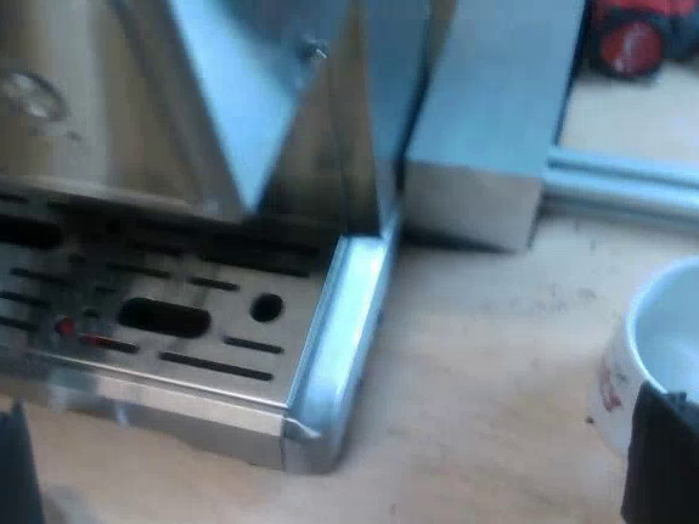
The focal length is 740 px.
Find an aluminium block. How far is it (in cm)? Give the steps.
Location: (484, 123)
Edge pixels: (425, 97), (557, 131)
Apparent size = √((557 − 425)² + (131 − 97)²) = 136 px
Physical size ≈ 7.9 cm
Depth = focal length × physical size ÷ apparent size = 740 × 7.9 ÷ 136 = 43.0 cm
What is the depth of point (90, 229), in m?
0.45
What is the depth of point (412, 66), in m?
0.42
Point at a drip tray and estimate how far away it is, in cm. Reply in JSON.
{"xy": [125, 333], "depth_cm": 41.6}
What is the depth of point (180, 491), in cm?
42.7
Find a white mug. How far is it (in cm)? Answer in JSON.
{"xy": [659, 341], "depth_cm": 41.5}
